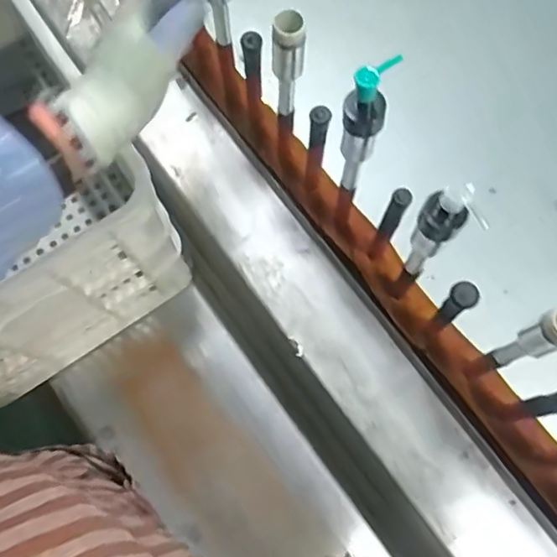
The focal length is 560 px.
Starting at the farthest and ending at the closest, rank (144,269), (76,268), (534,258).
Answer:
(144,269) → (534,258) → (76,268)

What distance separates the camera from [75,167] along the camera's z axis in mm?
422

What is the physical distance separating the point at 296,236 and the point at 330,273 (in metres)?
0.057

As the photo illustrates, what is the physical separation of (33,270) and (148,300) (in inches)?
10.68

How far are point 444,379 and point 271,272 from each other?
8.39 inches

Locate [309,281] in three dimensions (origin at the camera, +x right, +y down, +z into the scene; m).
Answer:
(0.035, 0.003, 0.617)

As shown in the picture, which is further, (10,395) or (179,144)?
(10,395)

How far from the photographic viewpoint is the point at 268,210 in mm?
640

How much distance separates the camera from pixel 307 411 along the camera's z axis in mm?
889

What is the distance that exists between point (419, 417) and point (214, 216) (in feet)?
1.033

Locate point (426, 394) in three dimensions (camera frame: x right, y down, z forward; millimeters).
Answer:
(156, 123, 587)

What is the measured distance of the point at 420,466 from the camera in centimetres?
56.3

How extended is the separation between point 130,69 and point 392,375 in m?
0.392

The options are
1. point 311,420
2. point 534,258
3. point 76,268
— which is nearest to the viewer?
point 76,268

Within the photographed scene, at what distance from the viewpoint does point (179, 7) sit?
42.6 centimetres

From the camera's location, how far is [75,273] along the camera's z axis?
543 mm

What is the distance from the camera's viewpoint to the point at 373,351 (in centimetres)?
60.3

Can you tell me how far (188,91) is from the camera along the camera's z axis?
26.53 inches

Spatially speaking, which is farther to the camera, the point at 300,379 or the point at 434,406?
the point at 300,379

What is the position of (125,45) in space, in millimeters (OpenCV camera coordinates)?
(-116, -176, 420)

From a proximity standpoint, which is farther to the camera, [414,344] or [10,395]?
[10,395]

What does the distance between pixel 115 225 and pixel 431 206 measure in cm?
29.4

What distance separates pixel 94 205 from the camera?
0.616m
